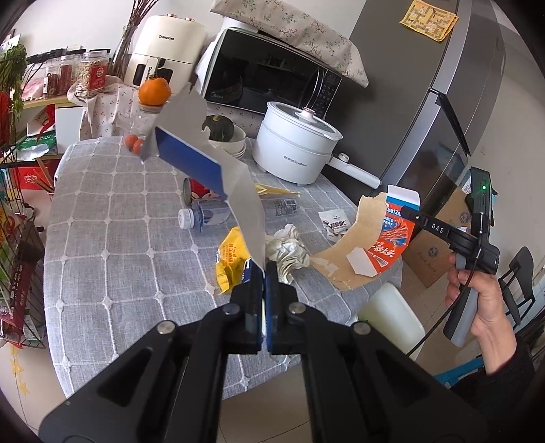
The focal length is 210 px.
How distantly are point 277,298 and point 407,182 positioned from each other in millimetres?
781

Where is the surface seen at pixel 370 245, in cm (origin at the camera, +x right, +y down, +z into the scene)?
(15.5, 4.5, 27.5)

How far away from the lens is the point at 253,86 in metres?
0.563

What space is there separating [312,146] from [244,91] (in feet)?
0.940

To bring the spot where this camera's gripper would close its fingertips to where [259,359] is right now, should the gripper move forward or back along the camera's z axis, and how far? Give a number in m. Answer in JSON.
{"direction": "forward", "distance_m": 0.089}

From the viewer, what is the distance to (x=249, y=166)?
57.3 centimetres

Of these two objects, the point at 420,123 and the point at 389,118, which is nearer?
the point at 420,123

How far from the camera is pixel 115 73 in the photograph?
48.4 centimetres

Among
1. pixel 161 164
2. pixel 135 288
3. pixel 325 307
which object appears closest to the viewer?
pixel 135 288

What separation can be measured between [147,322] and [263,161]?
1.568 ft

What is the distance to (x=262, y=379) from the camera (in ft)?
0.717

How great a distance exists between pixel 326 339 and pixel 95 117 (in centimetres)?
73.6

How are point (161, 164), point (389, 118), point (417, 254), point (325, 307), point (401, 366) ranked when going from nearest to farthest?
point (401, 366), point (325, 307), point (161, 164), point (389, 118), point (417, 254)

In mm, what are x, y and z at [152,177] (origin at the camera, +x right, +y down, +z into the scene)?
(-235, -78, 392)

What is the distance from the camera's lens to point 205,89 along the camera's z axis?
516mm

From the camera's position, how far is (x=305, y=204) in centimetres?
52.8

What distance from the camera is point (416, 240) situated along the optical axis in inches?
41.25

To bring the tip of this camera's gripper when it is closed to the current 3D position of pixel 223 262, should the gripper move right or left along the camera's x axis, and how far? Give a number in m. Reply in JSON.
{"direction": "left", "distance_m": 0.051}

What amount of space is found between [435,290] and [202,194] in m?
1.552

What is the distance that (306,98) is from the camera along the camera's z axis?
25.34 inches

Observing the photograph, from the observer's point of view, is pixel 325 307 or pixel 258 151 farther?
pixel 258 151

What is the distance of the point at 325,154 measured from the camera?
0.535 meters

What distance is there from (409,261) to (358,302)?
42.52 inches

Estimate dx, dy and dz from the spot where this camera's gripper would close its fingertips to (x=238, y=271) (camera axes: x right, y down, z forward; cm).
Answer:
(-3.2, 3.6, 12.4)

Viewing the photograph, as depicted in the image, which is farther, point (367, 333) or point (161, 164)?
point (161, 164)

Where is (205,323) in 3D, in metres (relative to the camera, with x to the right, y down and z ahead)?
(-0.022, 0.041, 0.069)

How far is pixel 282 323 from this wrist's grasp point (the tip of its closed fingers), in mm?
57
